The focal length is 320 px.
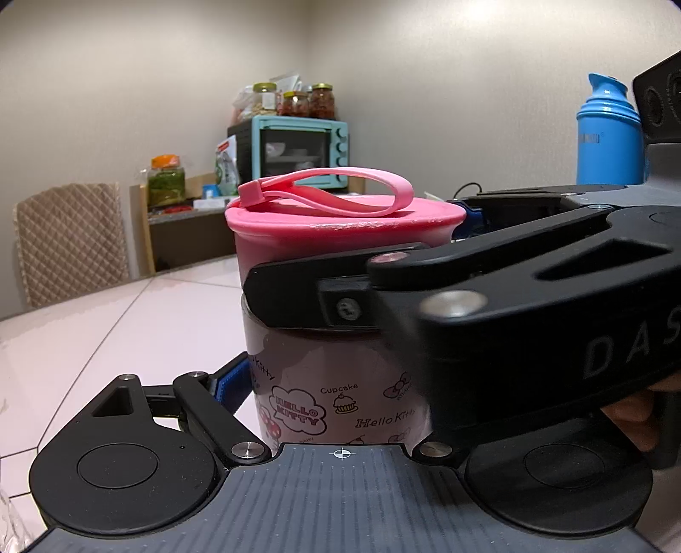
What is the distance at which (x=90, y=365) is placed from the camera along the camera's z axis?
22.8cm

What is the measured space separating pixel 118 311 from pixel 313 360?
0.377 metres

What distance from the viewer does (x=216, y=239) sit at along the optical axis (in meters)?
1.183

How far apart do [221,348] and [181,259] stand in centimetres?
95.2

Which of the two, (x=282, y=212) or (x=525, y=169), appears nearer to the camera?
(x=282, y=212)

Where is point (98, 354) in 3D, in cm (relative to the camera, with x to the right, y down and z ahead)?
(-24.4, 7.5, 24.6)

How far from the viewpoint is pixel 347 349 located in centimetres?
9.2

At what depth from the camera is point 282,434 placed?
4.40 inches

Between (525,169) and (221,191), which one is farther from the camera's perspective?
(221,191)

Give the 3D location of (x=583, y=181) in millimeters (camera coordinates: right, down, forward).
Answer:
(354, -146, 353)

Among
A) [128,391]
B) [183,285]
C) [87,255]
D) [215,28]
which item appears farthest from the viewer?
[215,28]

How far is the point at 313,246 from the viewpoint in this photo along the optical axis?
84 millimetres

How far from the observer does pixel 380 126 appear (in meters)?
1.151

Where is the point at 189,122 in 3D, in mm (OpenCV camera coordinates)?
(-616, -637, 1067)

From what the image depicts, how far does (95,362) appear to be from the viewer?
0.234 metres

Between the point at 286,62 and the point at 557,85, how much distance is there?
1189mm

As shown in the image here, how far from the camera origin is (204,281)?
45.3cm

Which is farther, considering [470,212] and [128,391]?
[470,212]

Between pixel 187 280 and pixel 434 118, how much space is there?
0.960m

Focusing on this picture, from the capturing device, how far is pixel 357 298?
71 millimetres

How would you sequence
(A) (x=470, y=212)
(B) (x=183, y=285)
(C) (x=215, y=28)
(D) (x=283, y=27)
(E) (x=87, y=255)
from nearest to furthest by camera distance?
(A) (x=470, y=212), (B) (x=183, y=285), (E) (x=87, y=255), (C) (x=215, y=28), (D) (x=283, y=27)

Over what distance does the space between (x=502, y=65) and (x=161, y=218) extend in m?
1.143

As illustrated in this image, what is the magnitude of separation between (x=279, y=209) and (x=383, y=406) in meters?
0.076
